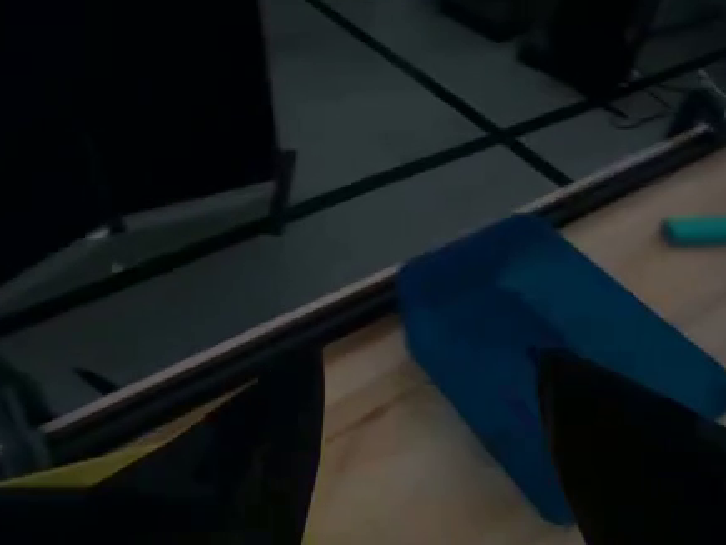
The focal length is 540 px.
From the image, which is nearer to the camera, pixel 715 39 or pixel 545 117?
pixel 545 117

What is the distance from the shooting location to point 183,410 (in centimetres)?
35.1

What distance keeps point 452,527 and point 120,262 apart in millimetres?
1560

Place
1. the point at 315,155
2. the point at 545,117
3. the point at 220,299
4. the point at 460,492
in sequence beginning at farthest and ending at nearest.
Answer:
the point at 545,117, the point at 315,155, the point at 220,299, the point at 460,492

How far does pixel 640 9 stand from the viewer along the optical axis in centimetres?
202.4

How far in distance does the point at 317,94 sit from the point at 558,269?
2135mm

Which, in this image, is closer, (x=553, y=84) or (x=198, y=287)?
(x=198, y=287)

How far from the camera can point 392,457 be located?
335mm

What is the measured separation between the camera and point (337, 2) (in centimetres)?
305.2

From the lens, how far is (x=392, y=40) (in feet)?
8.925

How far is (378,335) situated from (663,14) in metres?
3.061

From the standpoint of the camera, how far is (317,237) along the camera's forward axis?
1.723 metres

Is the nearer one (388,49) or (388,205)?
(388,205)

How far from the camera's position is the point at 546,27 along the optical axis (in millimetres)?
2360

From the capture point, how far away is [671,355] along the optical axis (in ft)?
1.062

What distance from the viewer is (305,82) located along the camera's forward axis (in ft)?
7.935

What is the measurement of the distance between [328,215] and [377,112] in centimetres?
67.6

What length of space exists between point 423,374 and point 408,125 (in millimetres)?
1917

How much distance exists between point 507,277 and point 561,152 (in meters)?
1.814

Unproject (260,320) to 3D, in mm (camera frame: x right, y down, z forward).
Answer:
(-280, 133, 1491)

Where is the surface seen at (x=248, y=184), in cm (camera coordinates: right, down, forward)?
(-37.6, -29.1, 179.6)

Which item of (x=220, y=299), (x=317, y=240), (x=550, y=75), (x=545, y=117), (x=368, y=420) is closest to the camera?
(x=368, y=420)

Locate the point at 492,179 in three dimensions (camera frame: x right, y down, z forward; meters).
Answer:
(0.465, -0.336, 1.930)
